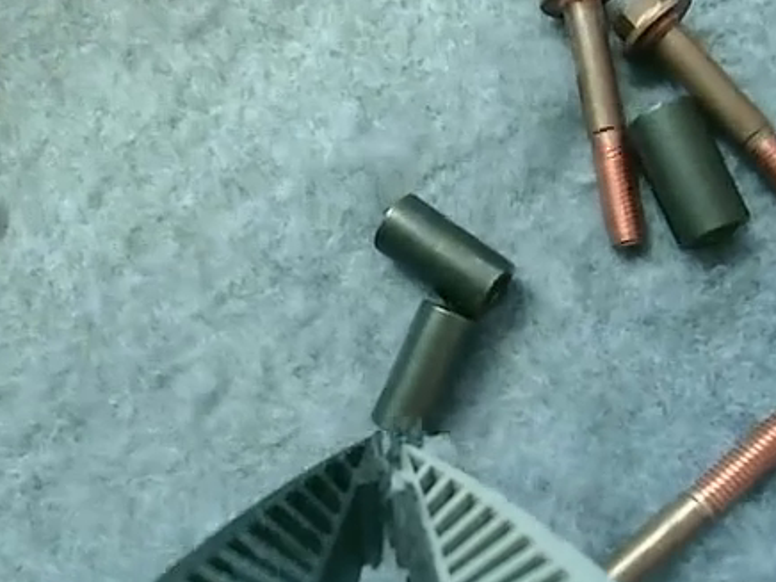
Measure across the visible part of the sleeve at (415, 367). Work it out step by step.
Physical span ≈ 1.5 cm
Edges: (396, 359), (451, 383)
Span in the image = √((451 − 396)² + (383 − 359)²) = 60 px
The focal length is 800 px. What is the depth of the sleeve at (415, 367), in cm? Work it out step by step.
Distance = focal length × physical span ÷ span in the image = 800 × 1.5 ÷ 60 = 20.0 cm
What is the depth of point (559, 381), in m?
0.21
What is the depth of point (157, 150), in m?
0.24
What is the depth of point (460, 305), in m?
0.20
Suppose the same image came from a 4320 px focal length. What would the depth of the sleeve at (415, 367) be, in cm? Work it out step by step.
Distance = focal length × physical span ÷ span in the image = 4320 × 1.5 ÷ 60 = 108.0 cm
